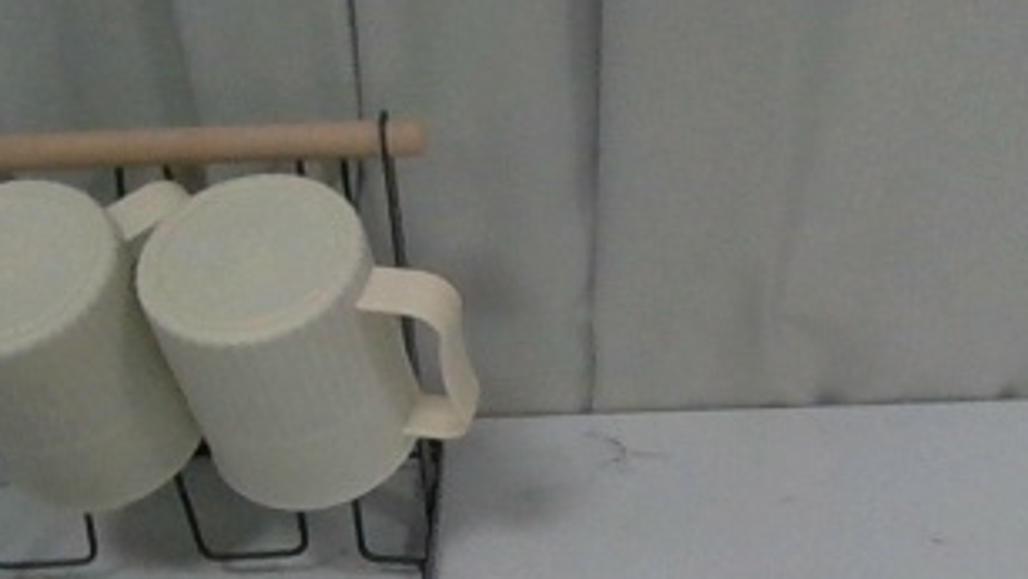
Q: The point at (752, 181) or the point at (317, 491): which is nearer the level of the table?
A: point at (317, 491)
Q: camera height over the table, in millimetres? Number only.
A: 331
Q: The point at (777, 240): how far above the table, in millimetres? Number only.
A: 95
